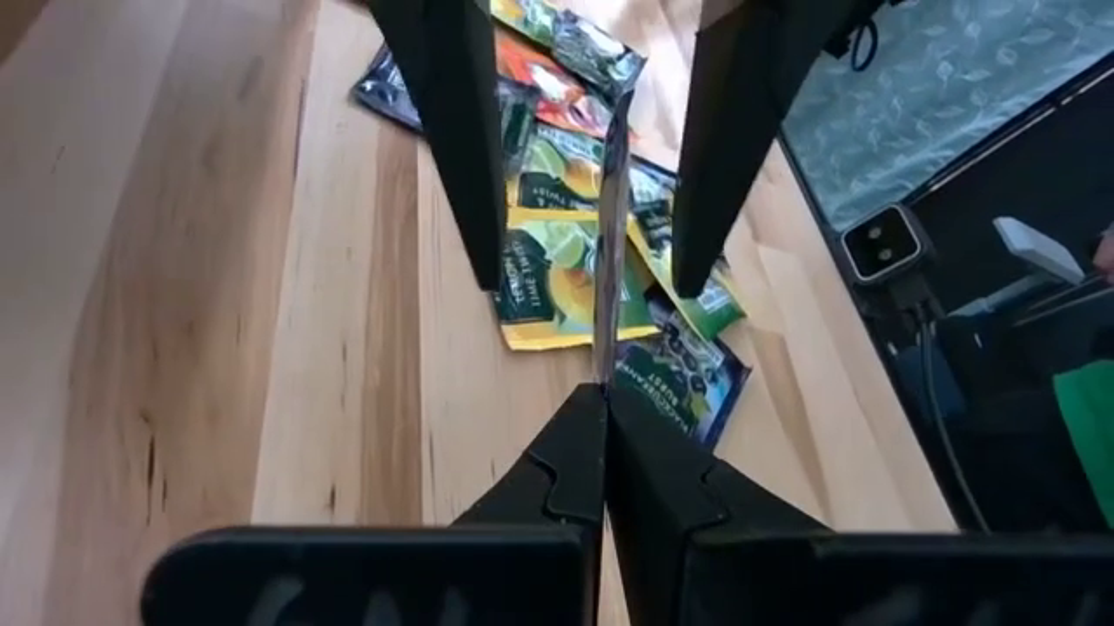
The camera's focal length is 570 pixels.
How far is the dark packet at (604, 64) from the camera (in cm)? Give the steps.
Real size: about 5.9 cm
Edge pixels: (553, 30), (633, 83)
Apparent size = sqrt((633 - 553)^2 + (83 - 30)^2) = 96 px
Depth = focal length * real size / apparent size = 570 * 5.9 / 96 = 35.0 cm
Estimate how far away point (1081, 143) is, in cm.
166.5
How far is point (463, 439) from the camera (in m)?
0.179
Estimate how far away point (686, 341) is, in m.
0.257
